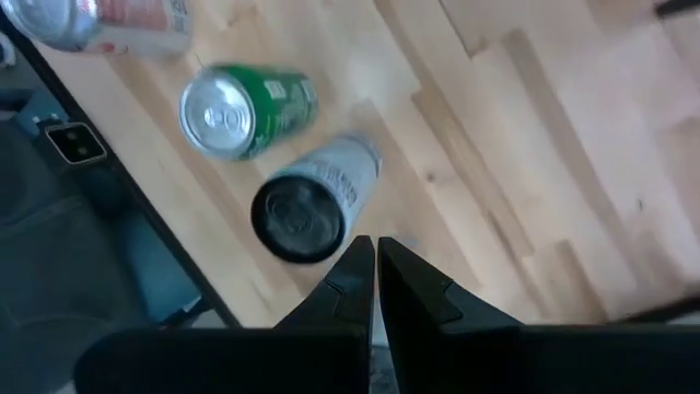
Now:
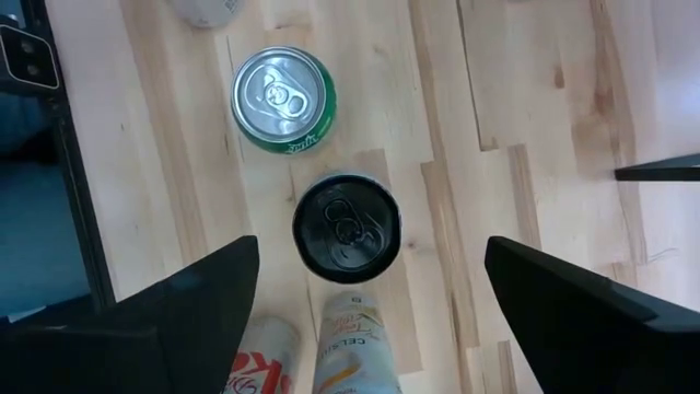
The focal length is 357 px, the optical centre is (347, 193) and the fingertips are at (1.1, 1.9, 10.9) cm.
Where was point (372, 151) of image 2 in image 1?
[359, 104]
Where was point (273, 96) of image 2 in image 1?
[213, 118]
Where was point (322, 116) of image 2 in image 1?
[257, 118]
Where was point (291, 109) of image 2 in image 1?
[232, 123]
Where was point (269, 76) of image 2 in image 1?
[203, 102]
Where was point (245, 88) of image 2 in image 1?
[191, 119]
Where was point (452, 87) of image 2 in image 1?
[416, 3]
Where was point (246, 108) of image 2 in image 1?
[200, 135]
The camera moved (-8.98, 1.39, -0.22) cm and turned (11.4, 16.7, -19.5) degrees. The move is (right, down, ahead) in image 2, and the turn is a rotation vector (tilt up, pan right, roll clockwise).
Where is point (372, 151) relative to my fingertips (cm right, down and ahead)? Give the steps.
In image 1: (359, 104)
Lens distortion: small
With the camera's turn undone = (359, 104) rotated by (-11.4, -16.7, 19.5) degrees = (273, 166)
Shift in x = 273 − 372 = -99 px
Pixels from centre = 273 − 347 = -74 px
Depth = (focal length × move right − pixels from centre × move ahead) / shift = (357 × (-8.98) − (-74) × (-0.22)) / (-99) = (-3205.86 − 16.28) / (-99) = -3222.14 / (-99) = 32.5 cm
Right of the camera = (x − centre x) × depth / focal length = (372 − 347) × 32.5 / 357 = 2.3 cm
Down from the camera = (y − centre y) × depth / focal length = (151 − 193) × 32.5 / 357 = -3.8 cm
From the fingertips = (right, down, depth) − fingertips = (2.3, -3.8, 32.5) − (1.1, 1.9, 10.9) = (1.2, -5.7, 21.6) cm
If I closed now, would that point be between the fingertips? no
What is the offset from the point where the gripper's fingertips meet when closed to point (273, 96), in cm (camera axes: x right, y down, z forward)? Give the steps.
In image 1: (213, 118)
Lens distortion: small
With the camera's turn undone = (213, 118) rotated by (-11.4, -16.7, 19.5) degrees = (113, 119)
Shift in x = 113 − 273 = -160 px
Pixels from centre = 113 − 347 = -234 px
Depth = (focal length × move right − pixels from centre × move ahead) / shift = (357 × (-8.98) − (-234) × (-0.22)) / (-160) = (-3205.86 − 51.48) / (-160) = -3257.34 / (-160) = 20.4 cm
Right of the camera = (x − centre x) × depth / focal length = (273 − 347) × 20.4 / 357 = -4.2 cm
Down from the camera = (y − centre y) × depth / focal length = (96 − 193) × 20.4 / 357 = -5.5 cm
From the fingertips = (right, down, depth) − fingertips = (-4.2, -5.5, 20.4) − (1.1, 1.9, 10.9) = (-5.3, -7.4, 9.5) cm
If I closed now, would that point be between the fingertips? no
